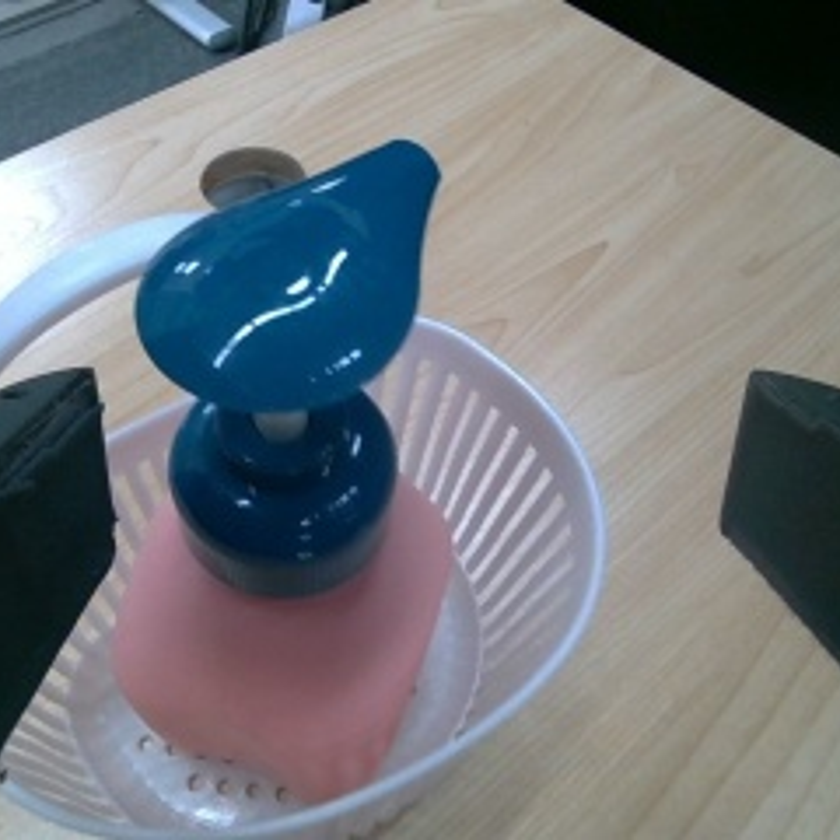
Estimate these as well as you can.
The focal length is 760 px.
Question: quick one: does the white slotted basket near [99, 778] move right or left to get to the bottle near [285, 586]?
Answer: right

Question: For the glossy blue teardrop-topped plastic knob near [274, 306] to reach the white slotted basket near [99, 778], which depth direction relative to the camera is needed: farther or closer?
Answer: farther

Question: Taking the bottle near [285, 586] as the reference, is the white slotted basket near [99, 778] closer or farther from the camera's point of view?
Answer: farther

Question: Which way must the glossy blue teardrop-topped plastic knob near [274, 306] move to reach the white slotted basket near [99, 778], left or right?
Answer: left

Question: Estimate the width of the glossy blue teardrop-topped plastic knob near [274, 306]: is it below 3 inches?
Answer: yep

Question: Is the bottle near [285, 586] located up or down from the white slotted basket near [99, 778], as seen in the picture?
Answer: up

